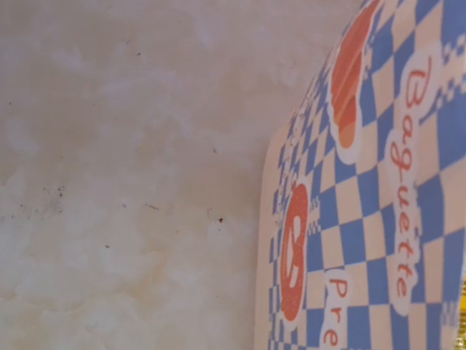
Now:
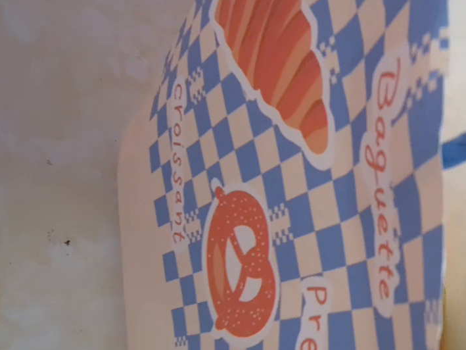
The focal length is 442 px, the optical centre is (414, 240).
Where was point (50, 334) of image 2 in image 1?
[199, 296]
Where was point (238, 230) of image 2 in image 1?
moved
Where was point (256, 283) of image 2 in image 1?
moved
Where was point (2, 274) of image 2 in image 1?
[171, 240]
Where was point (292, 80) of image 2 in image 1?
moved
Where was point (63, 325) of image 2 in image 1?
[210, 290]
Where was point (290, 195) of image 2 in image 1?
moved
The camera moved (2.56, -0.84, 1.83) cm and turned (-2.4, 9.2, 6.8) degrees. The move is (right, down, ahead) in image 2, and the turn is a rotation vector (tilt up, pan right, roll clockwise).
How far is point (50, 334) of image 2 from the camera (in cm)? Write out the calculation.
Same point in image 1: (199, 296)
Lens distortion: small, but non-square pixels can throw off triangulation
Depth by eye ≈ 26.3 cm
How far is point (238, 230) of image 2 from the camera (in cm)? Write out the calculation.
Same point in image 1: it moved, so can't triangulate
Depth by eye ≈ 15.3 cm
